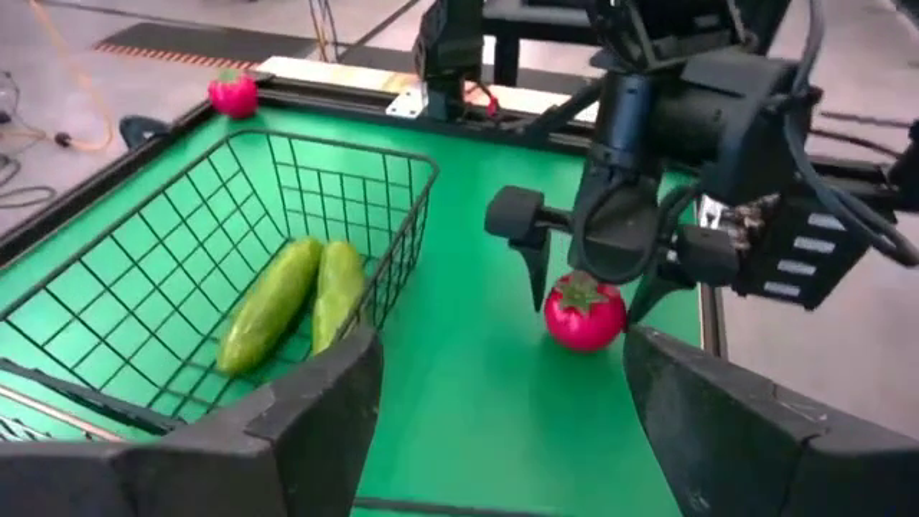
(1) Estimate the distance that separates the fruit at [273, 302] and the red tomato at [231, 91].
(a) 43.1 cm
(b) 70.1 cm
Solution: (a)
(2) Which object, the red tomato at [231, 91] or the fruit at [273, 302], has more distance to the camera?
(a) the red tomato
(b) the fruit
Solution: (a)
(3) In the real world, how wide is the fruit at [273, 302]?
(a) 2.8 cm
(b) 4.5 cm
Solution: (b)
